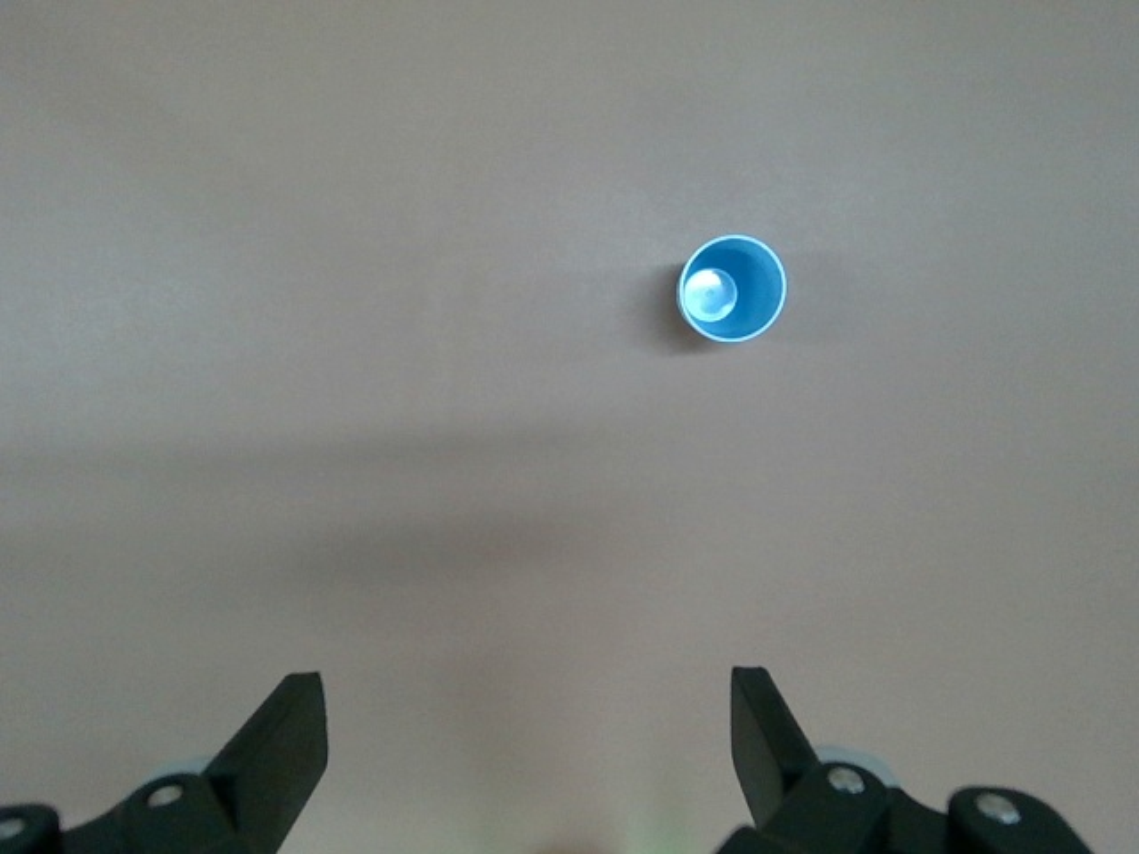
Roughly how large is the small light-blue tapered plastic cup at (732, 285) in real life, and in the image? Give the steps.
Actual size: about 8.2 cm
Edge pixels: (732, 235), (732, 342)
Apparent size = 342 - 235 = 107 px
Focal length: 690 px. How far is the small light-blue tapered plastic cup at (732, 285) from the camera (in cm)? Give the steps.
Depth = focal length * actual size / apparent size = 690 * 8.2 / 107 = 52.9 cm
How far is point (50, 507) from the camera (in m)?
0.67
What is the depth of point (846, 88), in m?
0.59
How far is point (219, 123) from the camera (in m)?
0.61
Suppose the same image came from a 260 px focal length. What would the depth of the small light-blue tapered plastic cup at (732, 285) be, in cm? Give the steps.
Depth = focal length * actual size / apparent size = 260 * 8.2 / 107 = 19.9 cm
